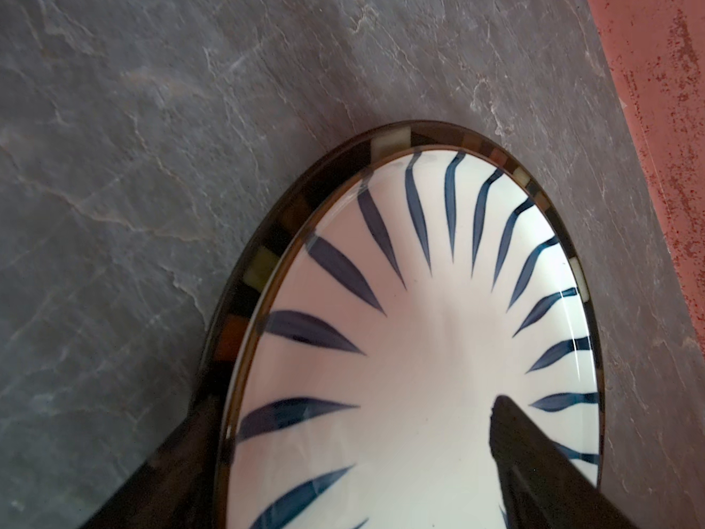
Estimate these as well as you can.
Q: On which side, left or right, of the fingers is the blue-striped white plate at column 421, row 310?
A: right
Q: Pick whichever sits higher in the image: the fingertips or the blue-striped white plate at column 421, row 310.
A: the blue-striped white plate at column 421, row 310
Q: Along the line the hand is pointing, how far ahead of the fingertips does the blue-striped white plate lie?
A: 2.2 in
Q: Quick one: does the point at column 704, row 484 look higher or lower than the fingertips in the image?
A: lower
